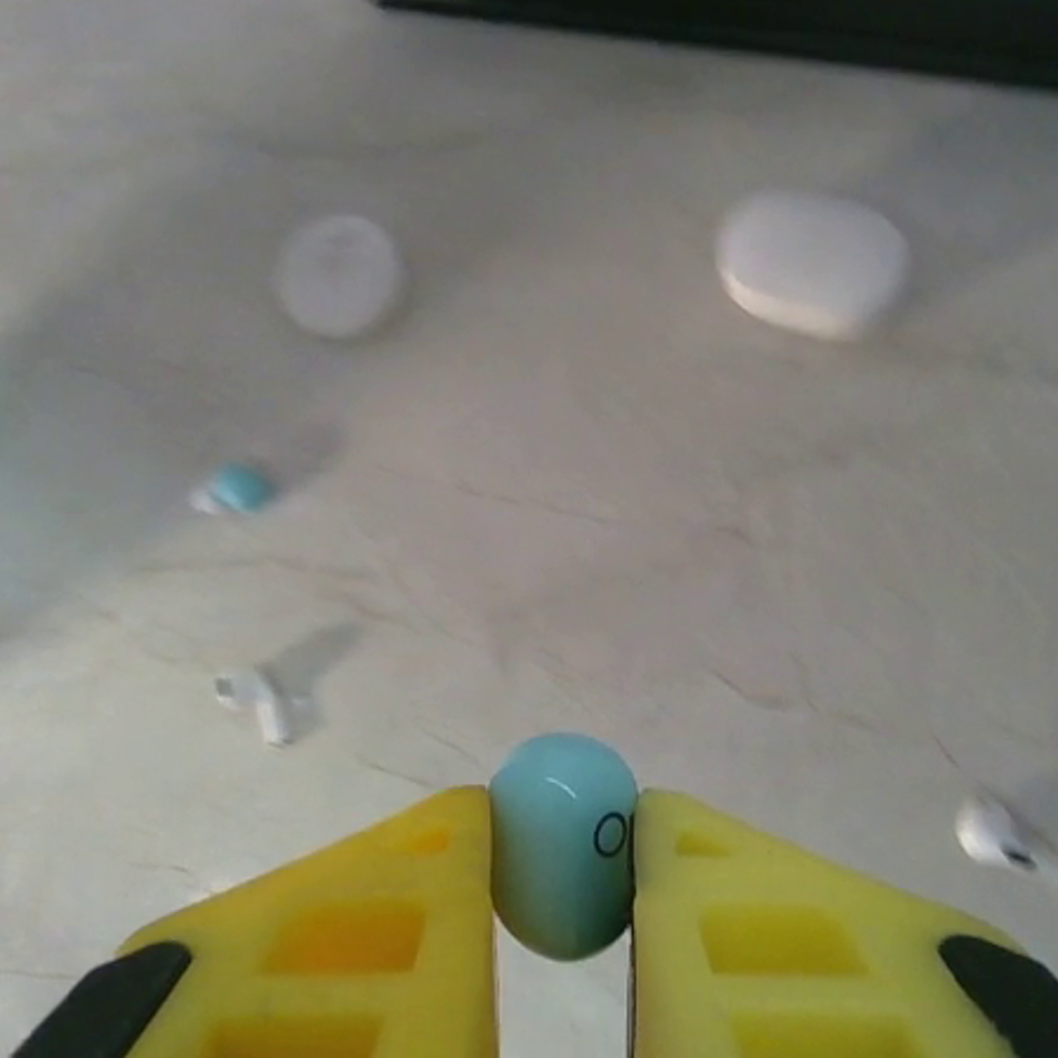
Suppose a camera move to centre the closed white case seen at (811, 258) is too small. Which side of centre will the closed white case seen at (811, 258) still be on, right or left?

Right

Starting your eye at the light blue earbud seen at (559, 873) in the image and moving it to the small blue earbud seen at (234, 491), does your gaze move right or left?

Left

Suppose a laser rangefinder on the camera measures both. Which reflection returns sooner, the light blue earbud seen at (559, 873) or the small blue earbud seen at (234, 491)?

The light blue earbud

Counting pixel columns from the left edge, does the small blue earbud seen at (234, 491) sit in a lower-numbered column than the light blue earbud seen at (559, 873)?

Yes

